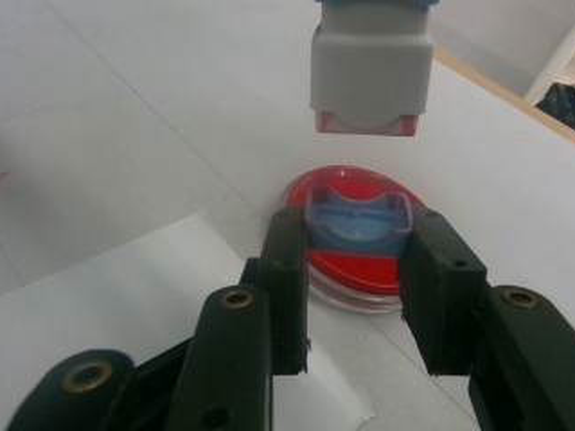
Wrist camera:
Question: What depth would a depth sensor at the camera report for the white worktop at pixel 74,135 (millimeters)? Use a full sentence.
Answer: The white worktop at pixel 74,135 sits 196 mm from the camera.

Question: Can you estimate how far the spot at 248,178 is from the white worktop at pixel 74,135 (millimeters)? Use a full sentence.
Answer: distance from the white worktop at pixel 74,135 to the spot at 248,178 is roughly 85 mm

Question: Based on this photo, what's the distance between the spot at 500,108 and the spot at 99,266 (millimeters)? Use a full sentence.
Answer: The spot at 500,108 and the spot at 99,266 sit about 341 mm from each other.

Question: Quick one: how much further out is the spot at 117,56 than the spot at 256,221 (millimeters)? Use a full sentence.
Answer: Along the optical axis, the spot at 117,56 lies beyond the spot at 256,221 by 71 mm.

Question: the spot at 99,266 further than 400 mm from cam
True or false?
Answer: false

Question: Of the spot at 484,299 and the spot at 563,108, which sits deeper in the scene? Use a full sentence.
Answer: Between the spot at 484,299 and the spot at 563,108, the object deeper in the scene is the spot at 563,108.

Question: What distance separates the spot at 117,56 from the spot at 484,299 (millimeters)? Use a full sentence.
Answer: The distance of the spot at 117,56 from the spot at 484,299 is about 259 mm.

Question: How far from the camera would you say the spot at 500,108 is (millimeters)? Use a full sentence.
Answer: From the lens, the spot at 500,108 is about 337 mm away.

